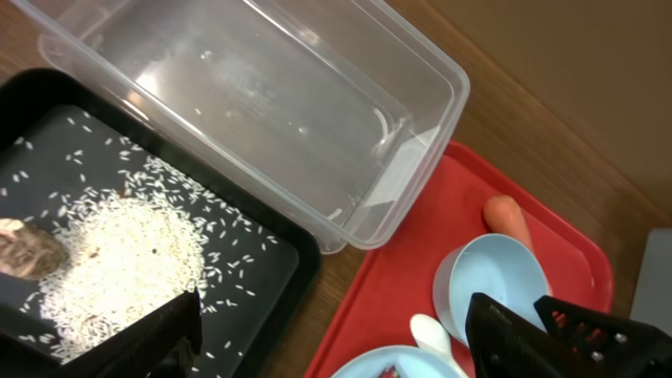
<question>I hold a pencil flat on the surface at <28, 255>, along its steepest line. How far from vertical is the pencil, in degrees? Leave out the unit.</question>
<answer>79</answer>
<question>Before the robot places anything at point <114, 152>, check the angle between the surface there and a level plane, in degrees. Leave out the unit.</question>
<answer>0</answer>
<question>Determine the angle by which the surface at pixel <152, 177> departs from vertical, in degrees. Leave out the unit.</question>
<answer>90</answer>
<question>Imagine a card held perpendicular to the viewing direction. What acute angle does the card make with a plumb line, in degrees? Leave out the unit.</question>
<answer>68</answer>
